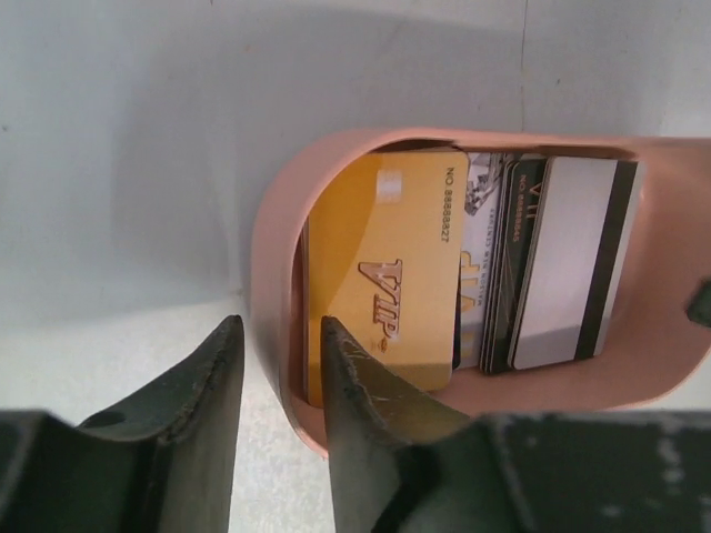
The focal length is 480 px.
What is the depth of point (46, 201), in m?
0.136
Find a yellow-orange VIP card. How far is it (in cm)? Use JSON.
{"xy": [386, 215], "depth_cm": 15.2}
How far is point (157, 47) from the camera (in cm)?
13.5
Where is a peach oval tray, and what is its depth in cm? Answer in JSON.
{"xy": [690, 238], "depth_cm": 19.3}
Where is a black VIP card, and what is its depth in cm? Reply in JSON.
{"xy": [527, 172], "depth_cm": 17.3}
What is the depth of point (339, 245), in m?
0.150
